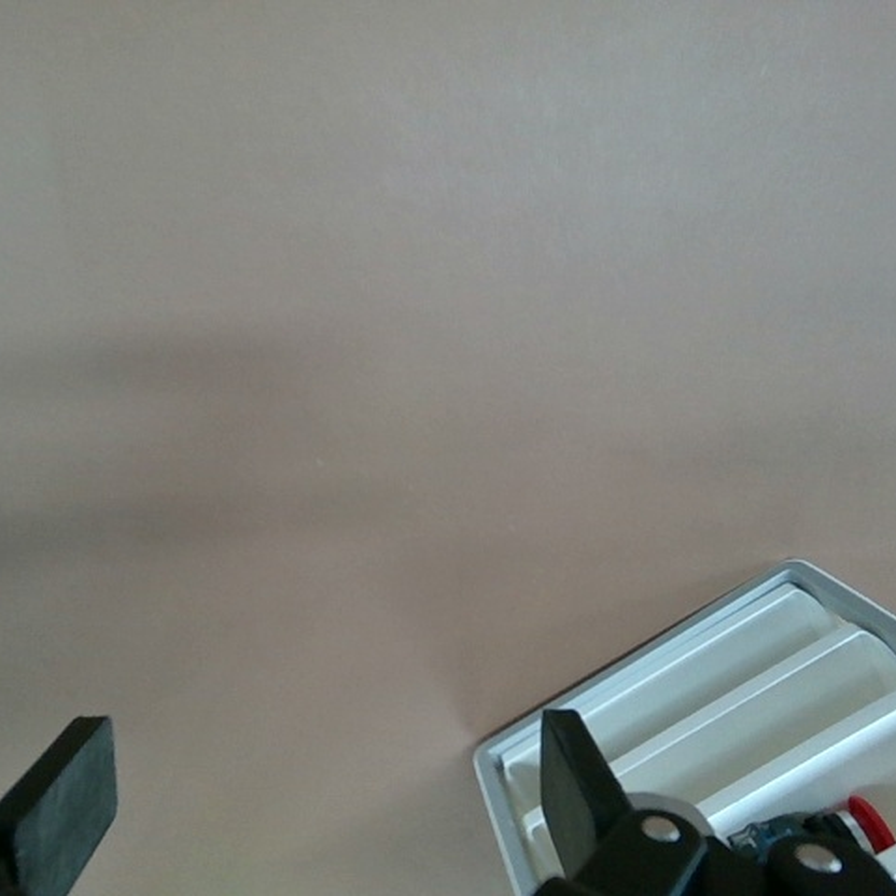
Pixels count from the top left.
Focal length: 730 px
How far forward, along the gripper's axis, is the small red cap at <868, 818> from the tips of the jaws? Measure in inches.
8.1 in
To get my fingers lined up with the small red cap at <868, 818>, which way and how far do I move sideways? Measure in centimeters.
Right by 27.2 cm
